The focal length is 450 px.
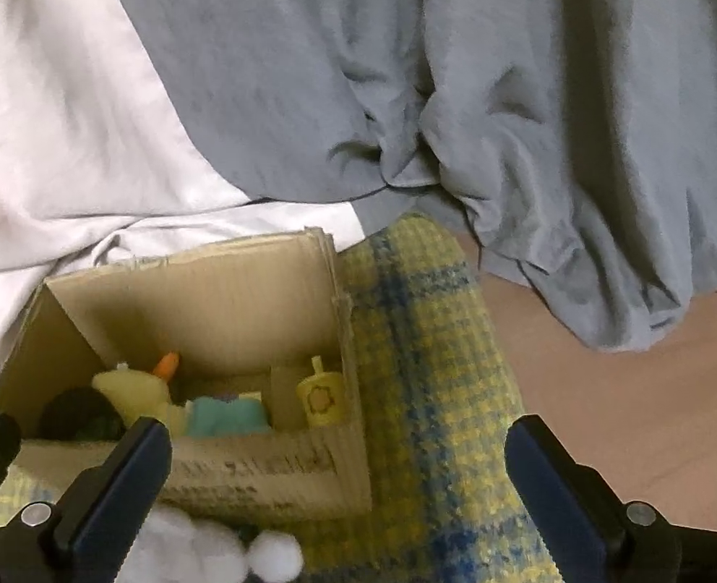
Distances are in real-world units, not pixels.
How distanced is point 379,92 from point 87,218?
1.136 feet

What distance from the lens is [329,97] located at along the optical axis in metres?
0.36

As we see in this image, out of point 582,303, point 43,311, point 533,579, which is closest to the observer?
point 533,579

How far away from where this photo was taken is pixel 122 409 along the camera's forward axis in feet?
0.99

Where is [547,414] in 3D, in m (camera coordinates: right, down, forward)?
(0.163, 0.105, 0.349)

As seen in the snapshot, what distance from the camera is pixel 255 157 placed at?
17.32 inches

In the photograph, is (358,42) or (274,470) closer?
(274,470)

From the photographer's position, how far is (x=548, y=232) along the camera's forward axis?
1.383 feet

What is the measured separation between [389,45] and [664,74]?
24.5cm

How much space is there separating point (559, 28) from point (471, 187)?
0.638 feet

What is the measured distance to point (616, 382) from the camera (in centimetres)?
36.1

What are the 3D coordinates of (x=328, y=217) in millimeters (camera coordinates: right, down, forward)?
(-34, -85, 507)

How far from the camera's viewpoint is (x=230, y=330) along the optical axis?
1.147ft

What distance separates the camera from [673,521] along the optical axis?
0.26 meters

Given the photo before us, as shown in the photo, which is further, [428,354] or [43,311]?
[428,354]

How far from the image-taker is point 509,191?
440 millimetres

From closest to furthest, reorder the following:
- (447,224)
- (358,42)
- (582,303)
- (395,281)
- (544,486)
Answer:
(544,486) < (358,42) < (582,303) < (395,281) < (447,224)

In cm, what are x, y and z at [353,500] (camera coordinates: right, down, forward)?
(-0.2, 13.5, 26.7)

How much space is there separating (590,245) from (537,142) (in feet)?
0.39

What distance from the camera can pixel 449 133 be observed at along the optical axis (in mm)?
351

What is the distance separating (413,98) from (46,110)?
34.8 centimetres

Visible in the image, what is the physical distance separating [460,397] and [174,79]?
39.9 centimetres
